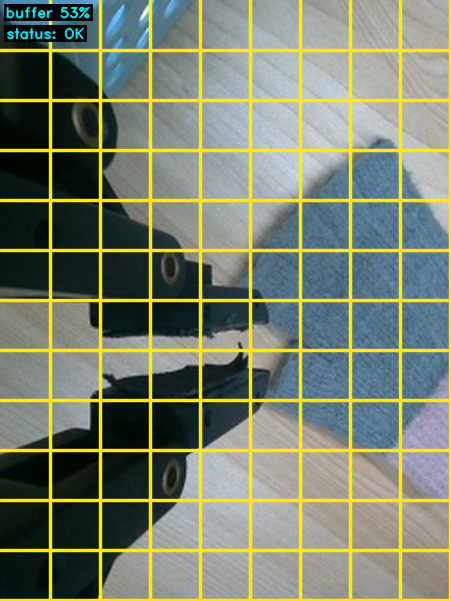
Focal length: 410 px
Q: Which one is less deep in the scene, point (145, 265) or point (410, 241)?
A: point (145, 265)
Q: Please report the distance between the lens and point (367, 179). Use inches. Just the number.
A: 7.0
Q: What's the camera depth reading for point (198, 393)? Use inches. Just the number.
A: 3.4
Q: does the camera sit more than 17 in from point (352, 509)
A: No
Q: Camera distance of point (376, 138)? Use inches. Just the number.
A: 7.1
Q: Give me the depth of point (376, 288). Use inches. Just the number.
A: 7.4
